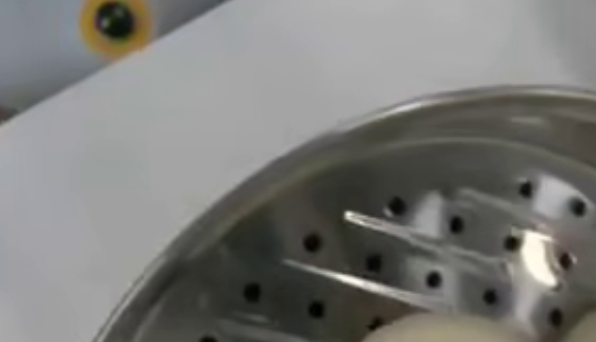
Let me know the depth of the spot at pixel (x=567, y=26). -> About 44.2 centimetres
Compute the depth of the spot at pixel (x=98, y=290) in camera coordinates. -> About 39.9 centimetres
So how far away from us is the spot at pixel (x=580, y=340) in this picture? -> About 25.3 centimetres
